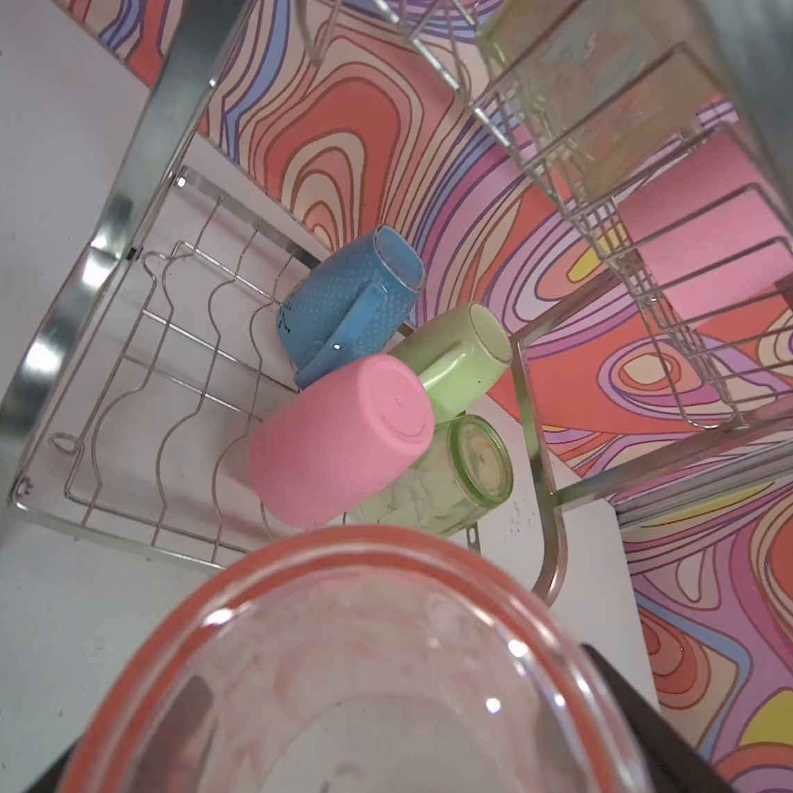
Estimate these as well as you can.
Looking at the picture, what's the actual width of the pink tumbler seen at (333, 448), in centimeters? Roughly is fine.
about 7 cm
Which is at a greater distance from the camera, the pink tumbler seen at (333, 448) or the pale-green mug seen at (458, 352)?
the pale-green mug
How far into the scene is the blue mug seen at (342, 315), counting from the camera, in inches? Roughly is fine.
about 13 in
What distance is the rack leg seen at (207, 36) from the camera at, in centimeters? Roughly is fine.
about 13 cm
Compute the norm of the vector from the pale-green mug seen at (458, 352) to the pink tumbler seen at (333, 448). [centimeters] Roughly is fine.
about 15 cm
